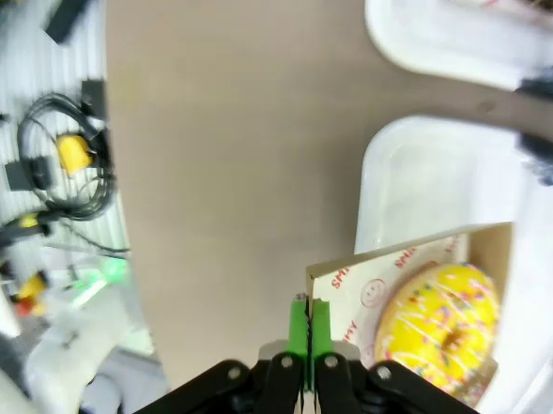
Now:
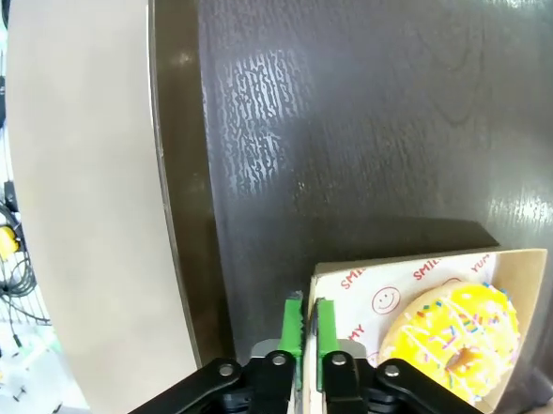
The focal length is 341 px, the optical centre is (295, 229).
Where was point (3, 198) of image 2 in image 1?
[78, 101]
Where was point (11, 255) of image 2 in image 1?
[81, 171]
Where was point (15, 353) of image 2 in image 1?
[68, 286]
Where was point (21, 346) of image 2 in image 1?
[76, 279]
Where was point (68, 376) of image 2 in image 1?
[130, 318]
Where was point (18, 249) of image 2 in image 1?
[91, 164]
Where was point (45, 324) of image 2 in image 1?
[112, 255]
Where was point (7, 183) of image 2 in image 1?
[86, 83]
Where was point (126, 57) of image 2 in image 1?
out of view
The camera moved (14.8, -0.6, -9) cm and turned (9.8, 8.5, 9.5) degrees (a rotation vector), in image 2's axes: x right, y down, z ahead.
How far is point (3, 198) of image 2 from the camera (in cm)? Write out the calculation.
Match in image 1: (78, 101)
Lens distortion: too large to triangulate
Estimated depth ≈ 48.9 cm
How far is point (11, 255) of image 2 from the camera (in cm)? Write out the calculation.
Match in image 1: (81, 171)
Lens distortion: too large to triangulate
Estimated depth ≈ 52.2 cm
